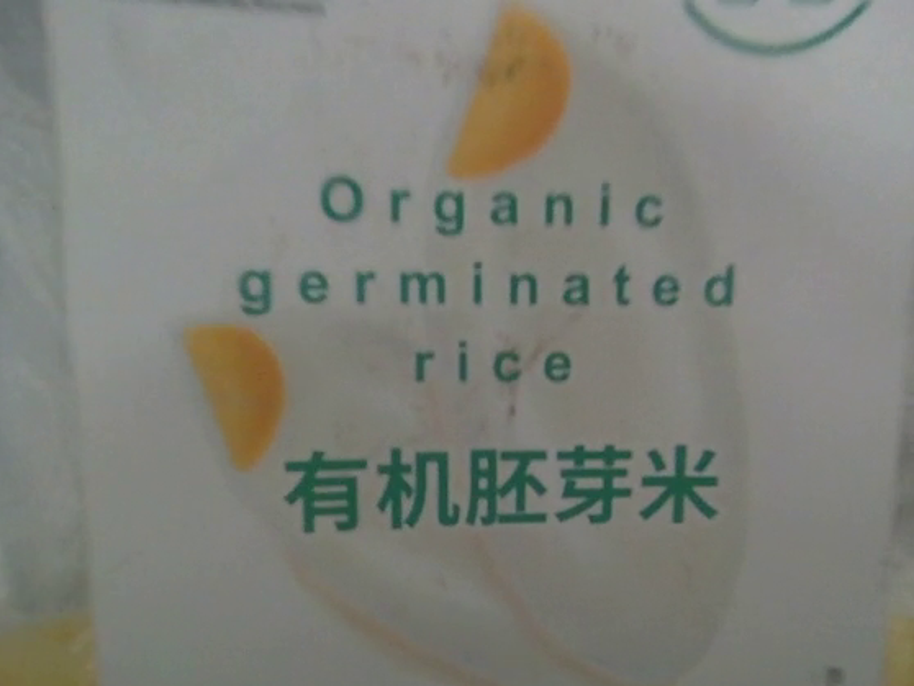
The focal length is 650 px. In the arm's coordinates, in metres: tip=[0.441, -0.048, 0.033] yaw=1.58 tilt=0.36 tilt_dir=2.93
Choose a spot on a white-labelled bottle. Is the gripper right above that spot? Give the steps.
White-labelled bottle: pixel (488, 393)
Spot straight below the gripper: (483, 603)
Error right in the picture ≈ 0.001 m
Error up in the picture ≈ 0.034 m
Picture right, in the arm's axes = (cos(yaw), sin(yaw)) = (cos(1.58), sin(1.58)) = (-0.009, 1.000)
Picture up, in the arm's axes = (-sin(yaw), cos(yaw)) = (-1.000, -0.009)
Move = error right · picture right + error up · picture up = 0.001 · (-0.009, 1.000) + 0.034 · (-1.000, -0.009) = (-0.034, 0.001) m
New position = tip + move = (0.441, -0.048) + (-0.034, 0.001) = (0.407, -0.047) m
Distance to move = √((-0.034)² + 0.001²) = 0.034 m
Lined up (within 0.02 m)? 0.034 ≥ 0.02, so no
